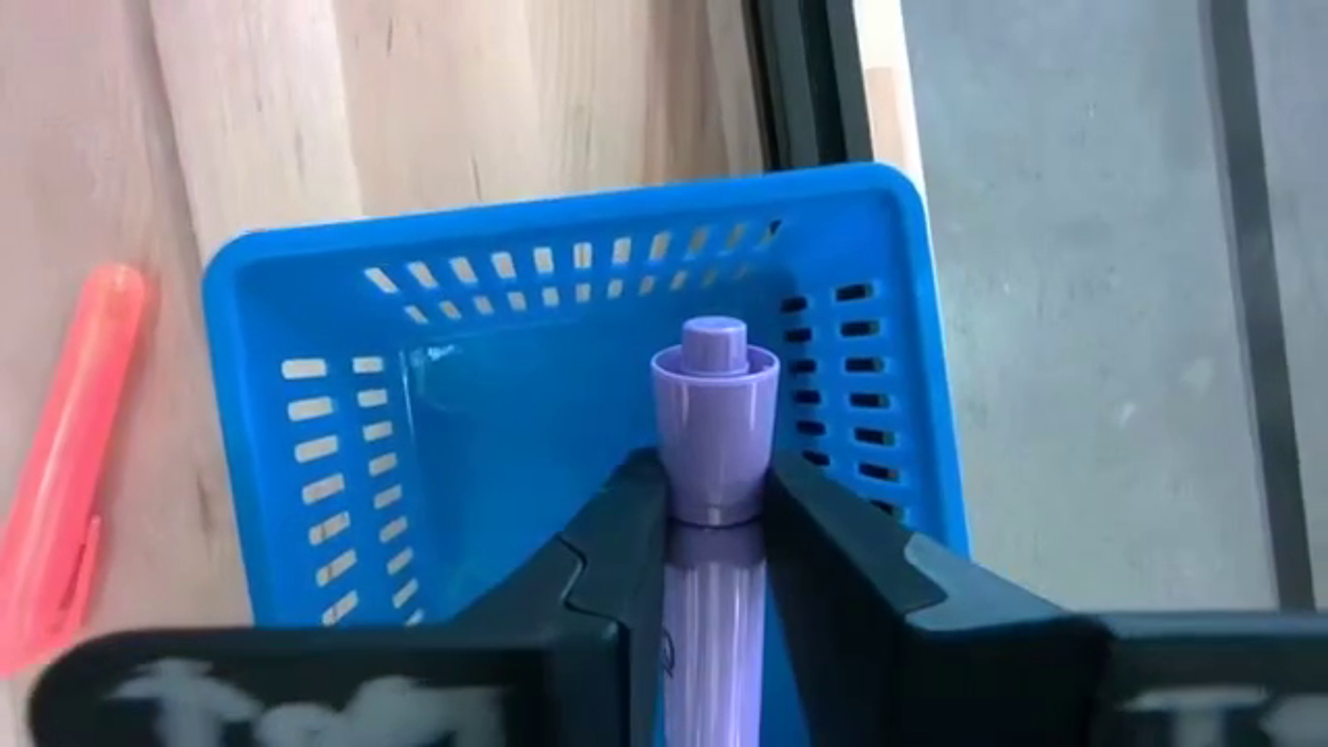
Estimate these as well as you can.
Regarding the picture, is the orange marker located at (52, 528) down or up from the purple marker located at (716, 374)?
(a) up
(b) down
b
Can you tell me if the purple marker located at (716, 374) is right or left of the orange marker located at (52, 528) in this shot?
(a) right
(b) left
a
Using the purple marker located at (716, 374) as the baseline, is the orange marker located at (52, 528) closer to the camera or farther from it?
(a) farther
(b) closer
a
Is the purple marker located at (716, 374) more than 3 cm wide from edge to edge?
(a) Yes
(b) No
b
